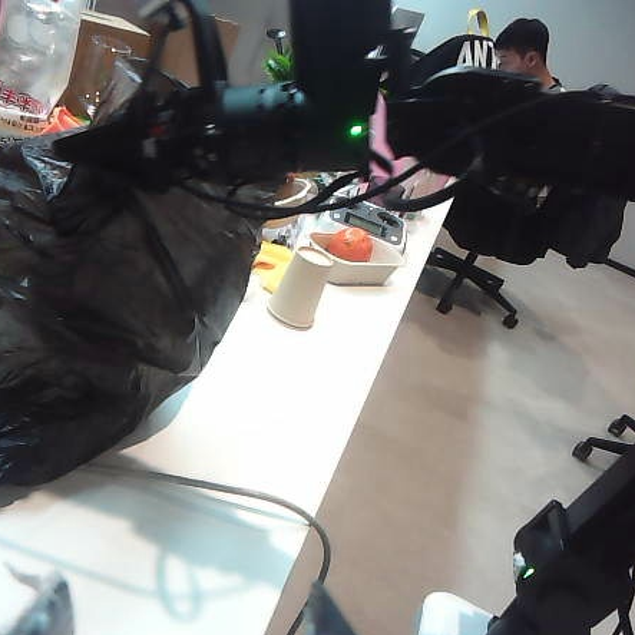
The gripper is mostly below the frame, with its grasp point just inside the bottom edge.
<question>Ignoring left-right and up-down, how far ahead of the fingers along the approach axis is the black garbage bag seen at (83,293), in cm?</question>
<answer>About 37.9 centimetres</answer>
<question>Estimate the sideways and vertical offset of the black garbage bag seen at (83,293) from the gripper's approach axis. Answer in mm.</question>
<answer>119 millimetres left, 122 millimetres down</answer>
